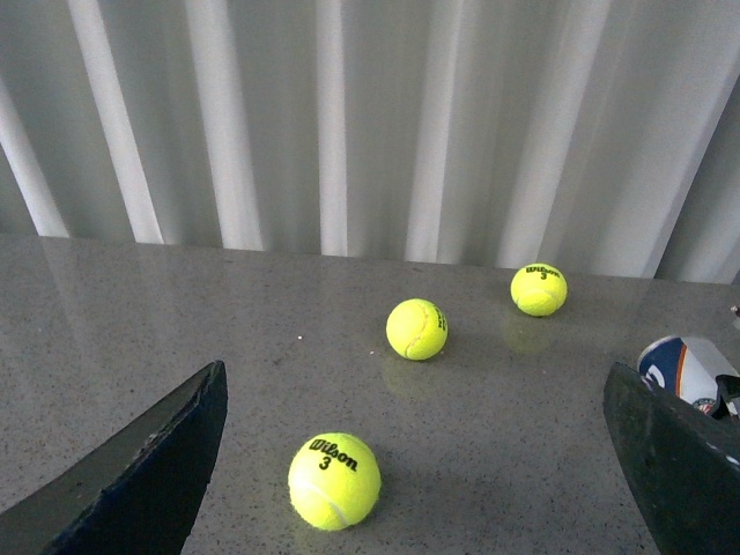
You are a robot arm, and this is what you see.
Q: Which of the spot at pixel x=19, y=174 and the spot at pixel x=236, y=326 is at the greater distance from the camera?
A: The spot at pixel x=19, y=174.
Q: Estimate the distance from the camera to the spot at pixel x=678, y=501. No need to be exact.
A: 3 in.
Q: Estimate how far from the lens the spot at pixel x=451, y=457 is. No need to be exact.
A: 16 in.
